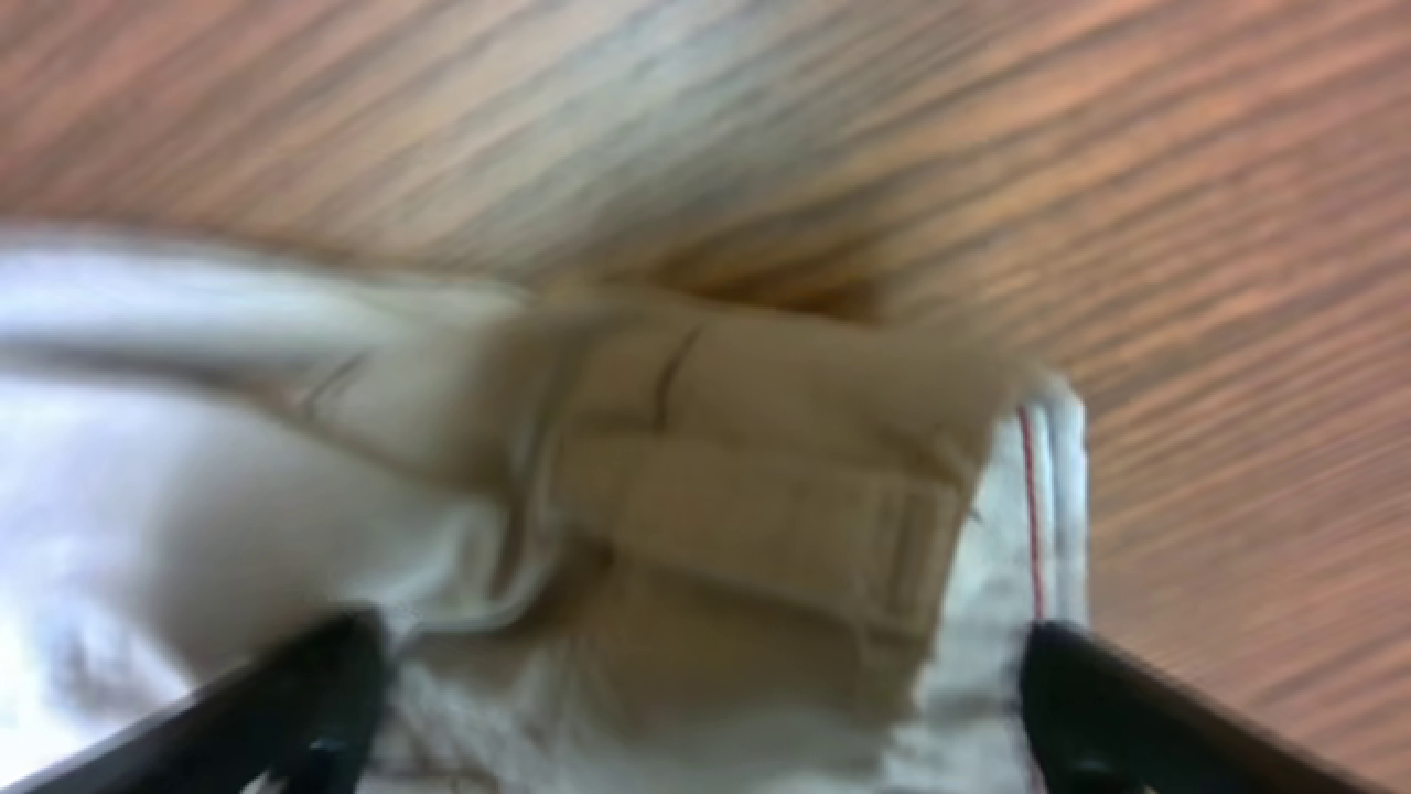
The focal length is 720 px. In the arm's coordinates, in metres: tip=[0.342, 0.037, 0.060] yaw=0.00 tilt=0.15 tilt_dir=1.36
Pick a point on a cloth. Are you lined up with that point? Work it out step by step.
Cloth: at (697, 519)
Where the gripper would land: (692, 519)
Error right in the picture ≈ 0.001 m
Error up in the picture ≈ 0.000 m
Picture right, in the arm's axes = (cos(yaw), sin(yaw)) = (cos(0.00), sin(0.00)) = (1.000, 0.000)
Picture up, in the arm's axes = (-sin(yaw), cos(yaw)) = (0.000, 1.000)
Move = error right × picture right + error up × picture up = 0.001 × (1.000, 0.000) + 0.000 × (0.000, 1.000) = (0.001, 0.000) m
New position = tip + move = (0.342, 0.037) + (0.001, 0.000) = (0.343, 0.037) m
Length of the move = √(0.001² + 0.000²) = 0.001 m
Lined up (within 0.02 m)? 0.001 < 0.02, so yes
